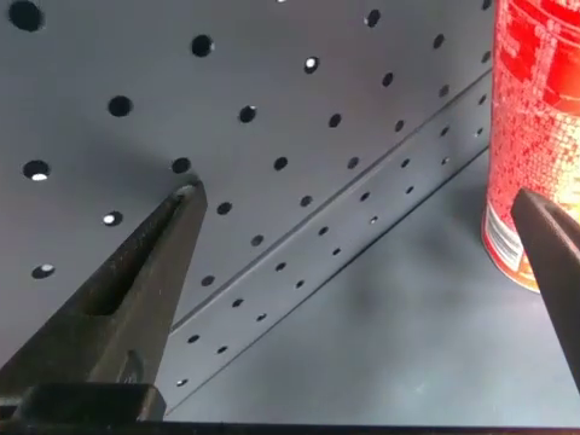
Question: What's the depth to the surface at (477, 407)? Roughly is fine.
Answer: 16 cm

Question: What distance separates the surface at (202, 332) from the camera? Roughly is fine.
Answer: 17 cm

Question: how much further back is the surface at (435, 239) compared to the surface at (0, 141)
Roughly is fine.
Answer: 11 cm

